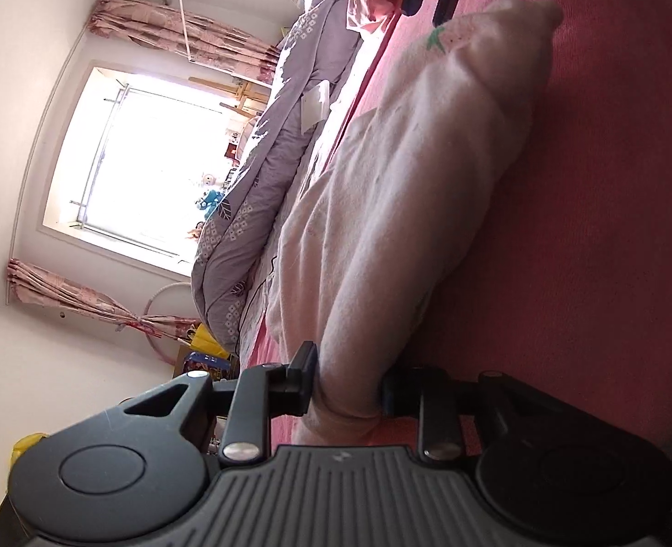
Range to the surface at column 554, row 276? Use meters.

0.095 meters.

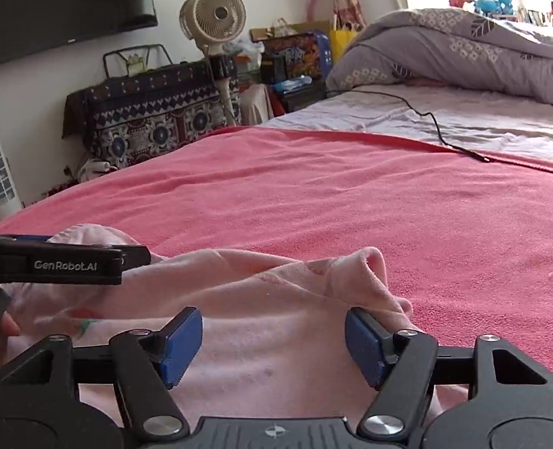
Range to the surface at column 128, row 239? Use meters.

0.263 meters.

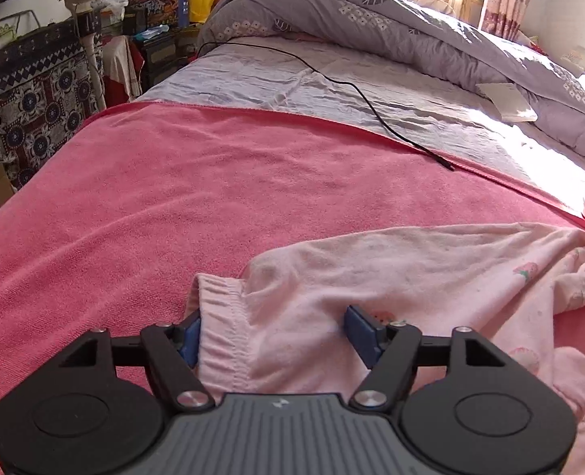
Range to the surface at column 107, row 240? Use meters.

0.172 meters.

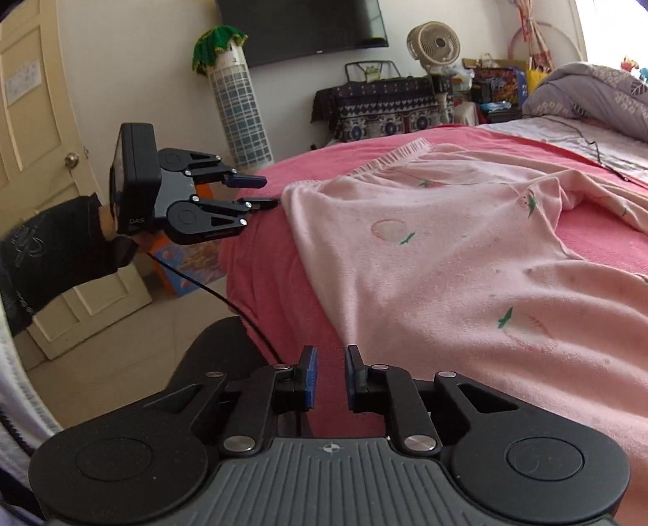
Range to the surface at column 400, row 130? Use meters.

1.481 meters.

